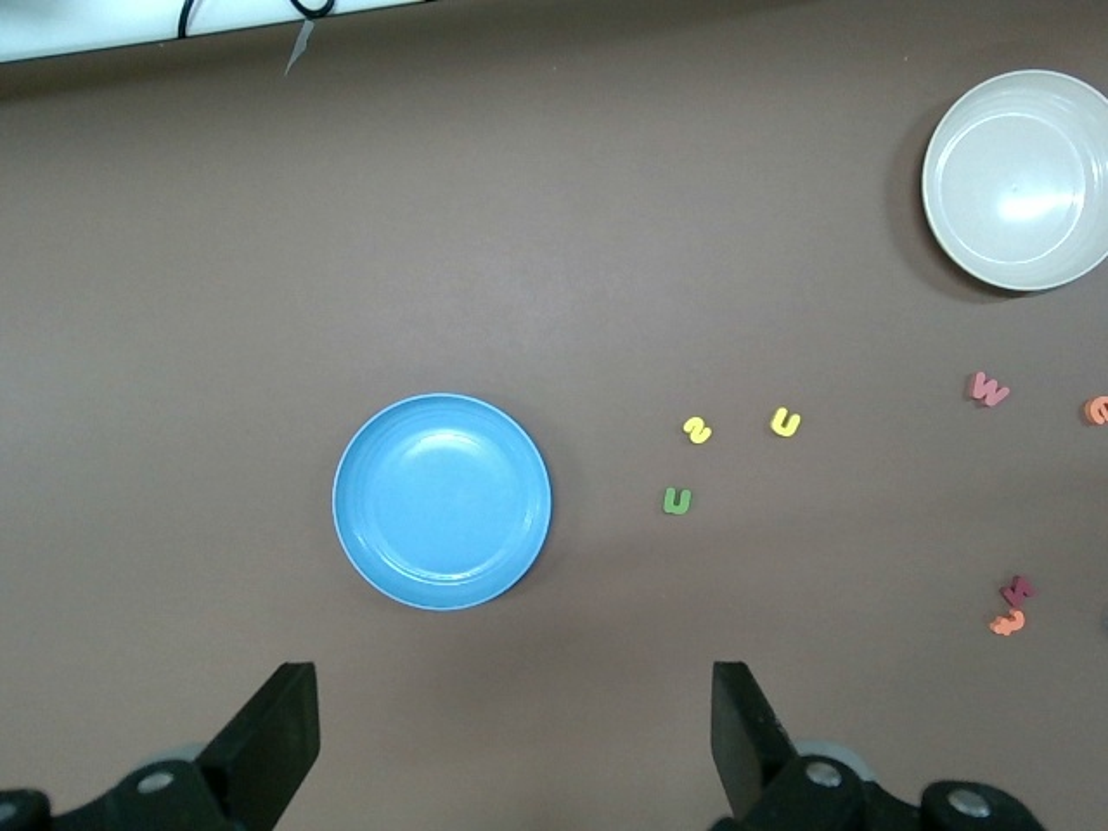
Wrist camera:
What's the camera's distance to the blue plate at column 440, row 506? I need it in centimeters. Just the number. 62.6
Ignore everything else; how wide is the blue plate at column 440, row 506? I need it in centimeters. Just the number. 19.9
